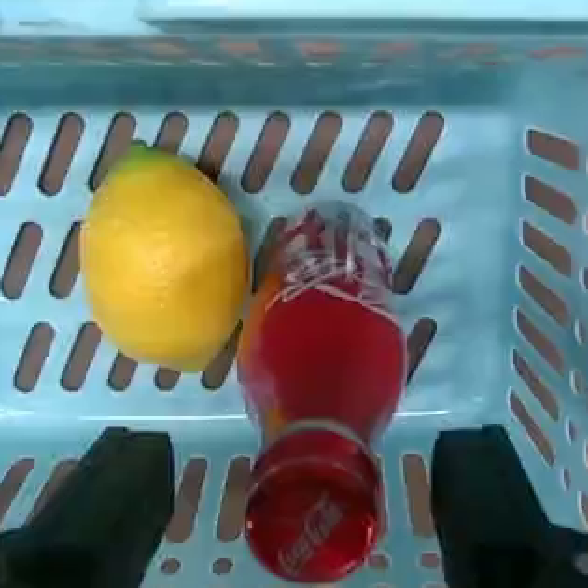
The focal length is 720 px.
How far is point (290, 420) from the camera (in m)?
0.167
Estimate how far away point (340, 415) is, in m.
0.170
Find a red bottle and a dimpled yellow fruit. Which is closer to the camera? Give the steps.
Red bottle: pixel (320, 346), depth ≈ 19.5 cm
Dimpled yellow fruit: pixel (163, 234), depth ≈ 26.3 cm
Depths: 19.5 < 26.3
Closer to the camera: red bottle
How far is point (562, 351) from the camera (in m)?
0.264
